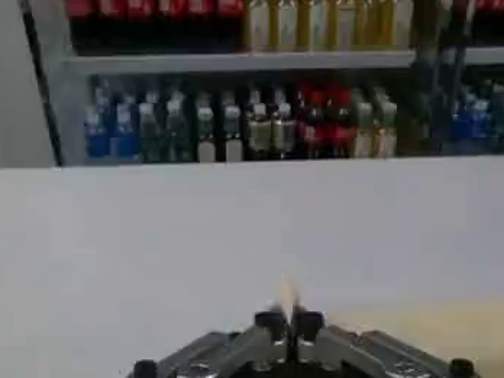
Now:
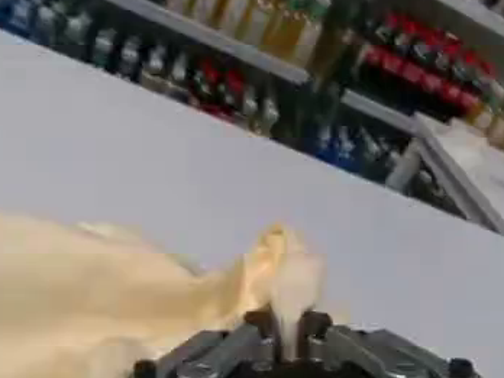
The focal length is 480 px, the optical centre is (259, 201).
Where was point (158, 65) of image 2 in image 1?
[262, 110]
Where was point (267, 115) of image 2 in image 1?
[384, 109]
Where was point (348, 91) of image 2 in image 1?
[468, 50]
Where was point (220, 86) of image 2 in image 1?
[328, 102]
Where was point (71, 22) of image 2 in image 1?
[169, 105]
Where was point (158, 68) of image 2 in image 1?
[262, 113]
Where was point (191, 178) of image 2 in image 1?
[457, 250]
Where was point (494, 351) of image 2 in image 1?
out of view
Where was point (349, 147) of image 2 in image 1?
[483, 105]
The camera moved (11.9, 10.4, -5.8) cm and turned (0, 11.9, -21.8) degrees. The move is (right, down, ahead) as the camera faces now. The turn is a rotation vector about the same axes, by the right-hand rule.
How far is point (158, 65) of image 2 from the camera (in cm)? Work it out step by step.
Same point in image 1: (262, 110)
Lens distortion: small
With the camera's turn undone = (262, 110) rotated by (0, -11.9, 21.8) degrees = (198, 98)
Shift in x = 198 - 158 = 40 px
Pixels from centre = 198 - 259 = -61 px
Depth = (focal length · move right - pixels from centre · move ahead) / shift = (480 · 11.9 - (-61) · (-5.8)) / 40 = (5712 - 353.8) / 40 = 5358.2 / 40 = 134.0 cm
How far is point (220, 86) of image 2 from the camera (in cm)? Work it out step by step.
Same point in image 1: (328, 102)
Lens distortion: small
With the camera's turn undone = (328, 102) rotated by (0, -11.9, 21.8) degrees = (261, 117)
Shift in x = 261 - 220 = 41 px
Pixels from centre = 261 - 259 = 2 px
Depth = (focal length · move right - pixels from centre · move ahead) / shift = (480 · 11.9 - 2 · (-5.8)) / 41 = (5712 - (-11.6)) / 41 = 5723.6 / 41 = 139.6 cm
